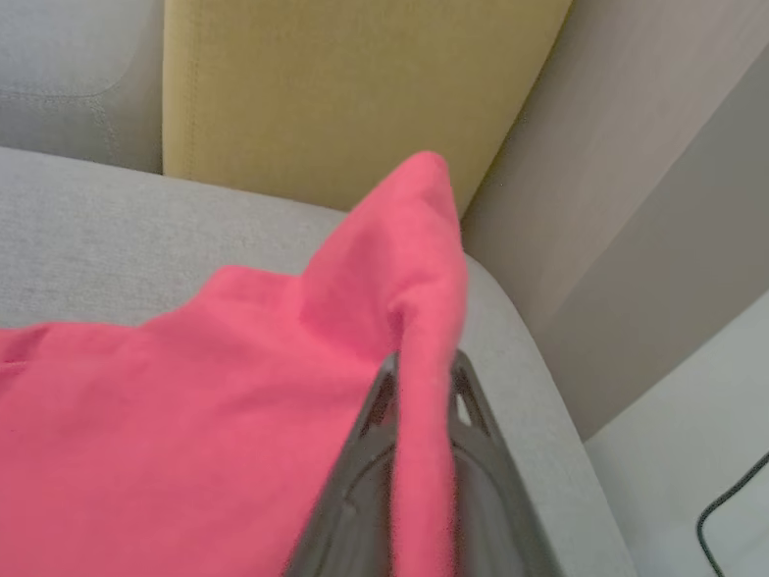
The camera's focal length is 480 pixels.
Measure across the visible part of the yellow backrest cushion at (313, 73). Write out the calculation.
Physical span ~ 31.5 cm
Opposite edges: (164, 73), (537, 73)
Span in pixels = 537 - 164 = 373 px
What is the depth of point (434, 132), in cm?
43.6
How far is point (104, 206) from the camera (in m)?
0.29
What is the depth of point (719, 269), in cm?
44.5
